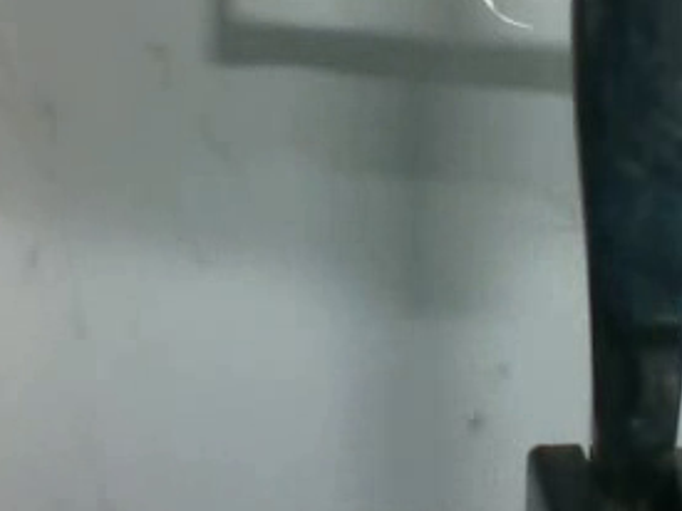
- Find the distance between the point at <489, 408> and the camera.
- 0.264 m.
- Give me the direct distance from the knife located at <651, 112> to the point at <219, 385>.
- 0.119 m.
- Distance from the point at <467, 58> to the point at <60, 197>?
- 0.073 m.
